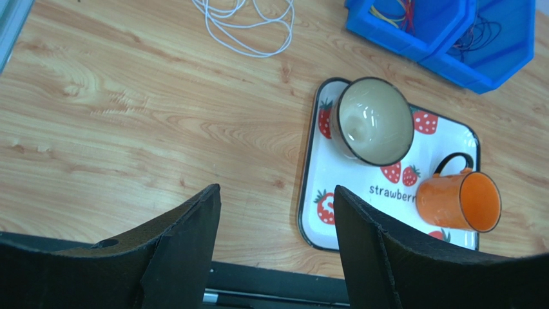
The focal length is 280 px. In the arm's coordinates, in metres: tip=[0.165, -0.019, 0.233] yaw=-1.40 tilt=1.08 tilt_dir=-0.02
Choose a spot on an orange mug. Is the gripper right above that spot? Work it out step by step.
Orange mug: pixel (458, 201)
Where the gripper would land: (218, 198)
Error right in the image ≈ 0.325 m
Error up in the image ≈ 0.001 m
Image right, in the arm's axes = (cos(yaw), sin(yaw)) = (cos(-1.40), sin(-1.40)) = (0.170, -0.985)
Image up, in the arm's axes = (-sin(yaw), cos(yaw)) = (0.985, 0.170)
Move = error right * image right + error up * image up = 0.325 * (0.170, -0.985) + 0.001 * (0.985, 0.170) = (0.056, -0.320) m
Target = tip + move = (0.165, -0.019) + (0.056, -0.320) = (0.221, -0.339) m
Length of the move = sqrt(0.056^2 + (-0.320)^2) = 0.325 m
Lined up (within 0.02 m)? 0.325 >= 0.02, so no
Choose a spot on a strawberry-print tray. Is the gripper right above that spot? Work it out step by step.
Strawberry-print tray: pixel (384, 185)
Where the gripper would land: (218, 198)
Error right in the image ≈ 0.267 m
Error up in the image ≈ 0.026 m
Image right, in the arm's axes = (cos(yaw), sin(yaw)) = (cos(-1.40), sin(-1.40)) = (0.170, -0.985)
Image up, in the arm's axes = (-sin(yaw), cos(yaw)) = (0.985, 0.170)
Move = error right * image right + error up * image up = 0.267 * (0.170, -0.985) + 0.026 * (0.985, 0.170) = (0.071, -0.259) m
Target = tip + move = (0.165, -0.019) + (0.071, -0.259) = (0.236, -0.278) m
Length of the move = sqrt(0.071^2 + (-0.259)^2) = 0.269 m
Lined up (within 0.02 m)? 0.269 >= 0.02, so no
